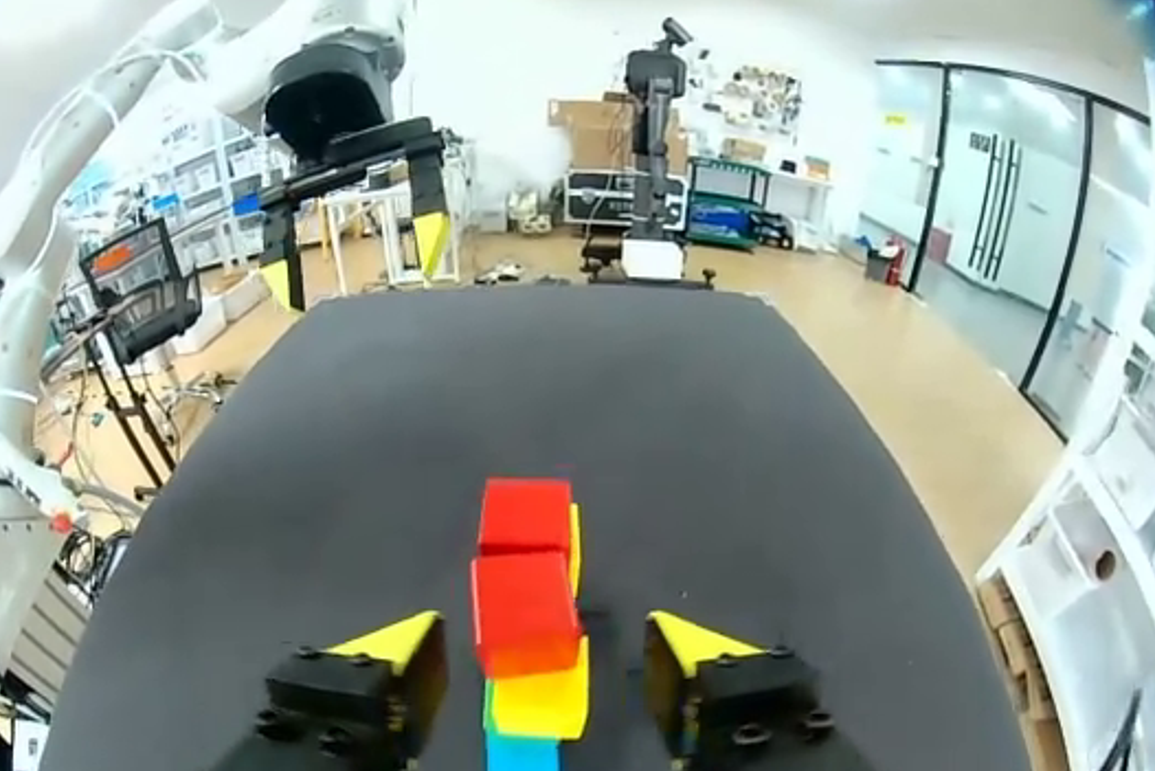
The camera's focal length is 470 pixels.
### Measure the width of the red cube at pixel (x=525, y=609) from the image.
0.029 m

